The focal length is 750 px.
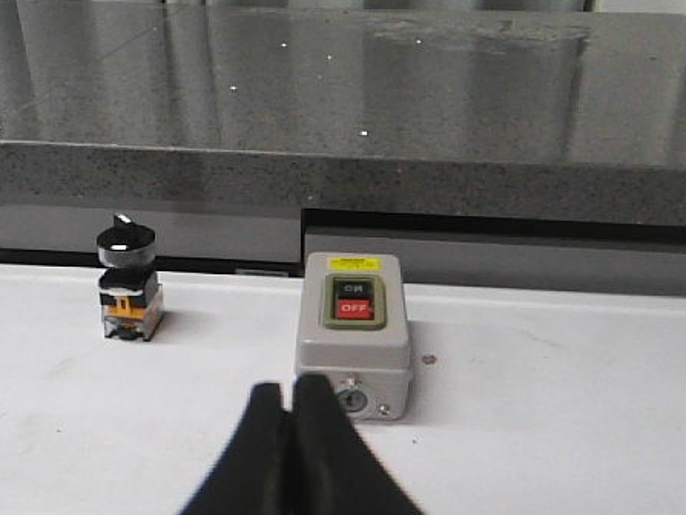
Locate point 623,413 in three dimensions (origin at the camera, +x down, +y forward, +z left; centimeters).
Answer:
(8.2, 42.2, -14.9)

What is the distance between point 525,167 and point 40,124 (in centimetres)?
33.8

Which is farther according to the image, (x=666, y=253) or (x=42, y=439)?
(x=666, y=253)

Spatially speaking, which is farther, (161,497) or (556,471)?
(556,471)

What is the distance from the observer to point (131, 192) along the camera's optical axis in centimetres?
50.5

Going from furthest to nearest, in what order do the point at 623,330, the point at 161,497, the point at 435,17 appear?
1. the point at 435,17
2. the point at 623,330
3. the point at 161,497

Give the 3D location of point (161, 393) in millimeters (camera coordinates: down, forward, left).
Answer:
(76, 417, 101)

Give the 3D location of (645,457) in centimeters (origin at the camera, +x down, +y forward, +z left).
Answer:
(9.8, 39.2, -14.8)

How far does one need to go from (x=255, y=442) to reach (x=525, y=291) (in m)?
0.46

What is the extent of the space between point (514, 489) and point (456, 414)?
57 millimetres

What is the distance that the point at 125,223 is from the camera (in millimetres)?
435

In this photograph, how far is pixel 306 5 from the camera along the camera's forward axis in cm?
110.7

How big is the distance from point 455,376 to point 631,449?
0.10 meters

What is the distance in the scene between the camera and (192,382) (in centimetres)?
42.7

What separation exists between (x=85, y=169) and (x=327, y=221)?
17.0 cm

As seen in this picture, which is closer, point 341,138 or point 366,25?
point 341,138

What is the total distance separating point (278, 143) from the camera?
0.51m

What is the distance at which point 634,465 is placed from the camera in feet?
1.27

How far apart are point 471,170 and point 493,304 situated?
93 millimetres

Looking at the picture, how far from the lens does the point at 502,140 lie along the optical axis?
1.734 feet

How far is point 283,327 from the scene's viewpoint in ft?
1.58

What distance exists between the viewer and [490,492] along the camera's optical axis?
364 mm

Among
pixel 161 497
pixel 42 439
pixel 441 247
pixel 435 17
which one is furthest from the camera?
pixel 435 17
